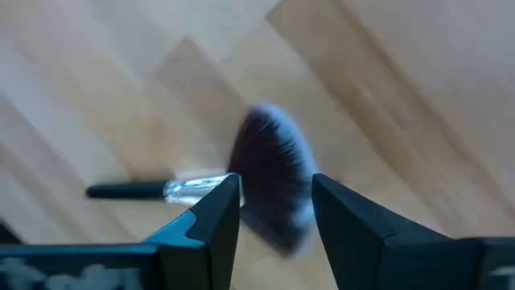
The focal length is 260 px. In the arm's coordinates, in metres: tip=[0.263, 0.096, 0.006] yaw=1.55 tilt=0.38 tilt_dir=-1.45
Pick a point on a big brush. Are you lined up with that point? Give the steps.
Big brush: at (273, 185)
Spot straight below the gripper: (288, 174)
Gap right in the image ≈ -0.006 m
Gap up in the image ≈ -0.007 m
Image right, in the arm's axes = (cos(yaw), sin(yaw)) = (cos(1.55), sin(1.55)) = (0.021, 1.000)
Image up, in the arm's axes = (-sin(yaw), cos(yaw)) = (-1.000, 0.021)
Move = gap right · image right + gap up · image up = -0.006 · (0.021, 1.000) + (-0.007) · (-1.000, 0.021) = (0.007, -0.006) m
Target = tip + move = (0.263, 0.096) + (0.007, -0.006) = (0.270, 0.090) m
Distance to move = √(0.007² + (-0.006)²) = 0.009 m
Lined up (within 0.02 m)? 0.009 < 0.02, so yes
